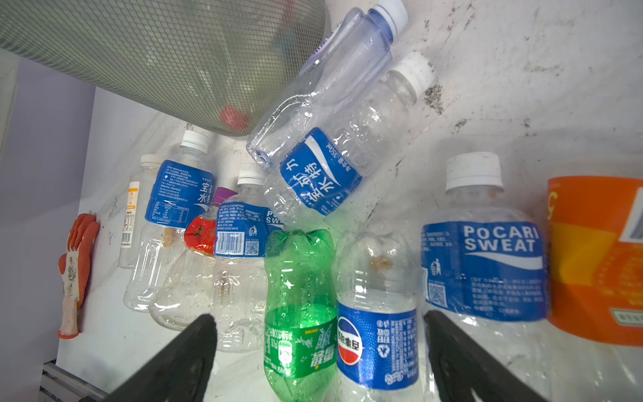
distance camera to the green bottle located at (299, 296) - 175 mm
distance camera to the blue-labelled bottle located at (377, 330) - 141 mm
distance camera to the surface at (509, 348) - 115 mm
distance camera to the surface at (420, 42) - 214 mm
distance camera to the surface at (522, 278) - 114 mm
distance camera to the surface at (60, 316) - 518 mm
